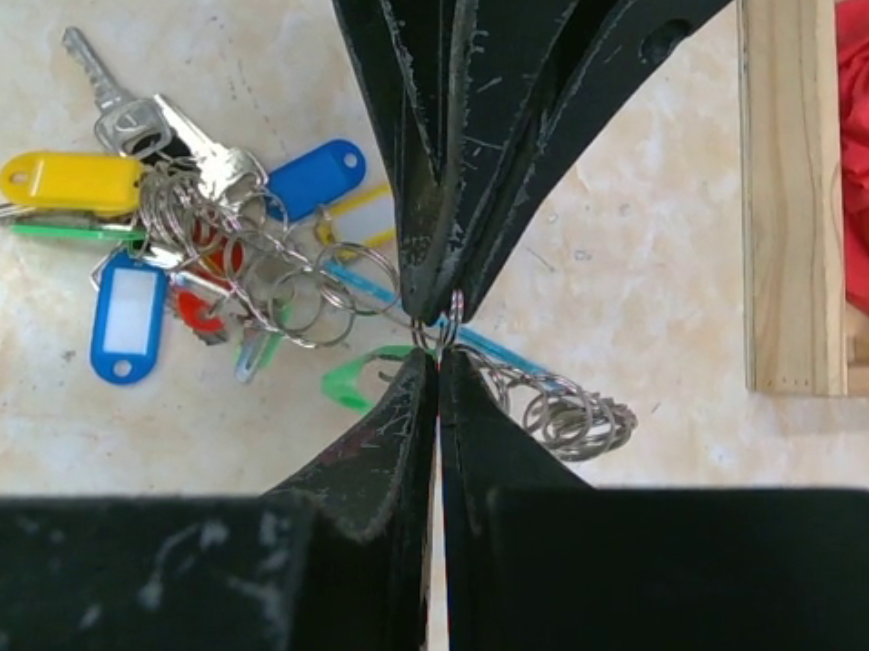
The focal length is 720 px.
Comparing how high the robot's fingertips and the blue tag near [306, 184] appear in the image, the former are lower.
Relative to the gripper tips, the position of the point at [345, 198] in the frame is higher.
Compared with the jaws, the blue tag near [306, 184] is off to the left.
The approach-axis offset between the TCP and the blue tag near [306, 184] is 130 millimeters.
